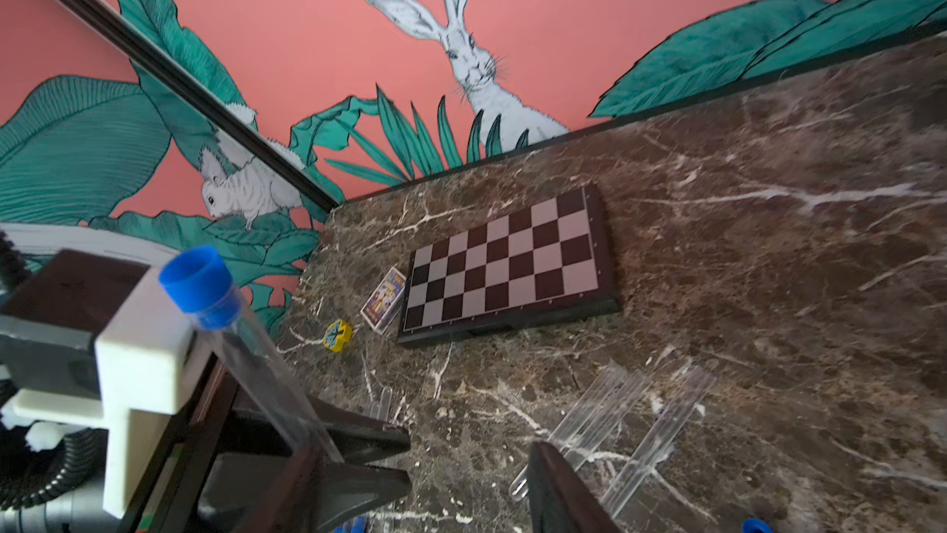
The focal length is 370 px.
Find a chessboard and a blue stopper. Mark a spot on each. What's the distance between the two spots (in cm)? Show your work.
Chessboard: pixel (526, 271), depth: about 43.5 cm
Blue stopper: pixel (195, 275), depth: about 9.8 cm
Gap in the image plane: about 18.4 cm
Depth gap = 43.5 - 9.8 = 33.7 cm
Straight-line distance = sqrt(gap in the image plane^2 + depth gap^2) = sqrt(18.4^2 + 33.7^2) = 38.4 cm
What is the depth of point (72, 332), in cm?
9.7
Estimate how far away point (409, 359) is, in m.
0.523
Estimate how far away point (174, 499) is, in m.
0.138
